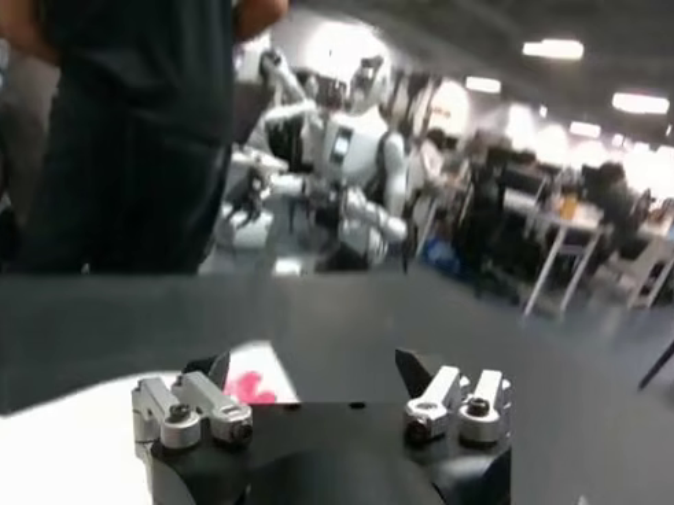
Who is nearer to the camera, the spot at pixel column 190, row 325 or the spot at pixel column 240, row 284? Tell me briefly. That would be the spot at pixel column 190, row 325.
Checking: how far is the spot at pixel column 452, row 96 from my camera right now? Tell me briefly. That's 449 centimeters.
Which sits in front relative to the camera, the spot at pixel column 428, row 169 or the spot at pixel column 92, row 312? Tell me briefly. The spot at pixel column 92, row 312 sits closer.
Compute the depth of the spot at pixel column 24, row 213 in camera coordinates. Tell me briefly. 126 centimeters or so.
Based on this photo, what's the distance between the spot at pixel column 24, row 213 and the spot at pixel column 617, row 295? Tell me briefly. Around 441 centimeters.
need distance the spot at pixel column 92, row 312 to the spot at pixel column 428, row 169
Tell me briefly. Roughly 366 centimeters.
how about the spot at pixel column 617, row 295, is it farther than 800 centimeters from the camera
Write 1 for yes and 0 for no. 0
Tell me how far it is between the spot at pixel column 190, row 325 and the spot at pixel column 452, row 96. Tell me briefly. Around 454 centimeters.
